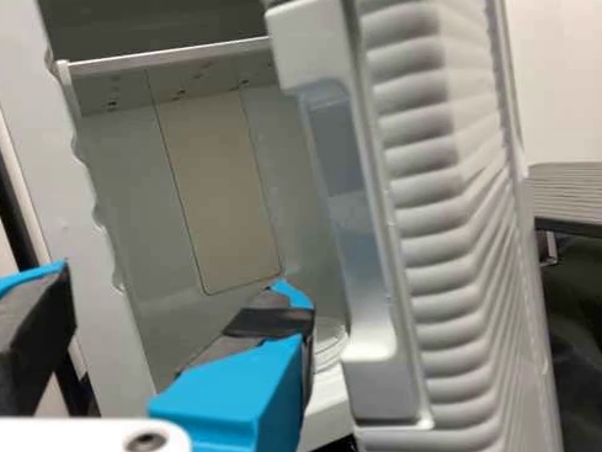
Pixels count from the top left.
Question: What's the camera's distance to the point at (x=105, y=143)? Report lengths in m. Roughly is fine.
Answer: 0.30 metres

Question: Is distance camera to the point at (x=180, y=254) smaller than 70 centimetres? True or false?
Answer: true

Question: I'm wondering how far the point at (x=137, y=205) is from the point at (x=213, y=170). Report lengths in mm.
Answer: 47 millimetres

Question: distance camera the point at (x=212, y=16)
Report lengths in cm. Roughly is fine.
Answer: 32 centimetres

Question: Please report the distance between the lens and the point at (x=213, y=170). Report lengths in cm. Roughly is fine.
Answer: 32 centimetres

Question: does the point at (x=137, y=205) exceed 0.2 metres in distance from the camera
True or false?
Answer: true

